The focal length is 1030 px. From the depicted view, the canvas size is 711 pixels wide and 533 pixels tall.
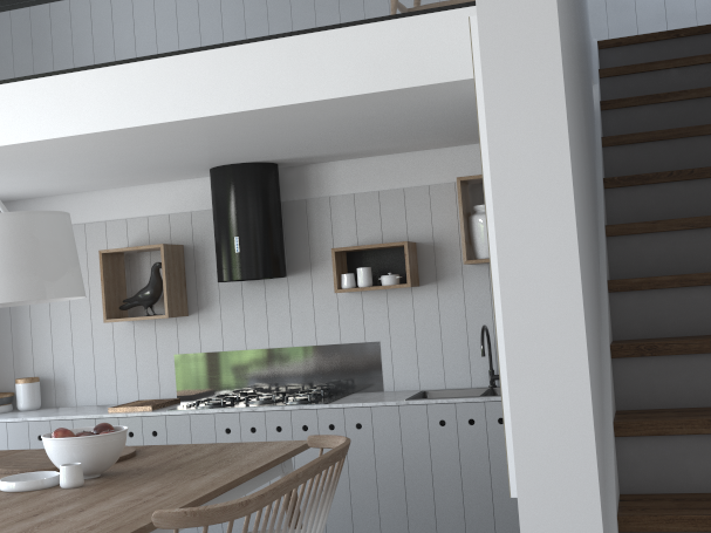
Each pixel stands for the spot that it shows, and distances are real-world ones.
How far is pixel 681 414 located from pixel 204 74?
2.50 metres

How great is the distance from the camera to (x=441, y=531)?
5.50m

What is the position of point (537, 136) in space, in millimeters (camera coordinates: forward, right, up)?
(2310, 397, 287)

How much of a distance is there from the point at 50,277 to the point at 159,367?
11.0 feet

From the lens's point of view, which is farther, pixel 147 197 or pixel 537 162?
pixel 147 197

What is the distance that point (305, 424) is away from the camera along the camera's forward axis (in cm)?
569

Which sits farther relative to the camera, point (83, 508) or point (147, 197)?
point (147, 197)

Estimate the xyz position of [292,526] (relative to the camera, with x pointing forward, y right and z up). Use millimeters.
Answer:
(3300, -200, -829)

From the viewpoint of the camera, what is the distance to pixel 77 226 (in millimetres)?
6711

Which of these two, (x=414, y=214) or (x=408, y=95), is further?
(x=414, y=214)

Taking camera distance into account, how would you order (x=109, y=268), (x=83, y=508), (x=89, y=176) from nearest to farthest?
(x=83, y=508) → (x=89, y=176) → (x=109, y=268)

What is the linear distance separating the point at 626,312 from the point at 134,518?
5.40 feet

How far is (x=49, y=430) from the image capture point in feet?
20.1

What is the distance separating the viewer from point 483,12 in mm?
2343

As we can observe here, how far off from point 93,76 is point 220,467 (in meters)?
1.93

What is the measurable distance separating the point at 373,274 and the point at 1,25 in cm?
255

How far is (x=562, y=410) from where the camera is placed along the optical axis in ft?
7.51

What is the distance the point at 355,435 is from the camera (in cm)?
562

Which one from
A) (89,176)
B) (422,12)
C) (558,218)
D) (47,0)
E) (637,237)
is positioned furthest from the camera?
(89,176)

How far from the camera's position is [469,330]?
19.8 ft

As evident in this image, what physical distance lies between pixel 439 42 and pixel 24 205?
3.73 m

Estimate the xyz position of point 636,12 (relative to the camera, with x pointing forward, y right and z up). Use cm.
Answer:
(581, 154, 140)

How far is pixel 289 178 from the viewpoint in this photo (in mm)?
6339
